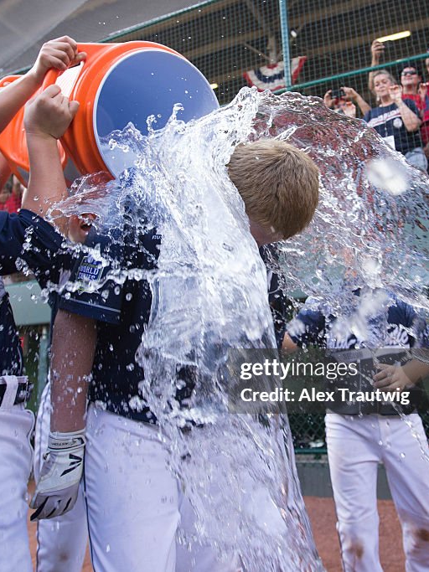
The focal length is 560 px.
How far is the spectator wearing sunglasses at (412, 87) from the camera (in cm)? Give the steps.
Opposite edges: (415, 67), (417, 107)
True size ~ 35.4 cm
Size in pixels = sqrt((417 - 415)**2 + (107 - 67)**2) = 40 px
Distance from the camera = focal length * true size / size in pixels = 560 * 35.4 / 40 = 495.6 cm
